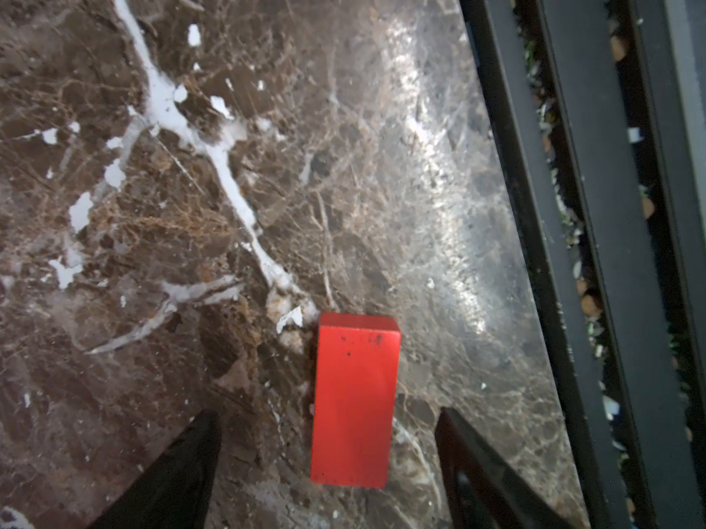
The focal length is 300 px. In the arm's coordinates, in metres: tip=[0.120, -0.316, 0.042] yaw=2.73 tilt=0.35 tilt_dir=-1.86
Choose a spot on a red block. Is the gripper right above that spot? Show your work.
Red block: at (359, 340)
Going straight down, the gripper lands at: (329, 397)
Gap right in the image: about 0.011 m
Gap up in the image: about 0.020 m
Image right, in the arm's axes = (cos(yaw), sin(yaw)) = (cos(2.73), sin(2.73)) = (-0.916, 0.400)
Image up, in the arm's axes = (-sin(yaw), cos(yaw)) = (-0.400, -0.916)
Move = gap right * image right + gap up * image up = 0.011 * (-0.916, 0.400) + 0.020 * (-0.400, -0.916) = (-0.018, -0.014) m
Goal = tip + move = (0.120, -0.316) + (-0.018, -0.014) = (0.102, -0.330) m
Length of the move = sqrt((-0.018)^2 + (-0.014)^2) = 0.023 m
Lined up (within 0.02 m)? 0.023 >= 0.02, so no
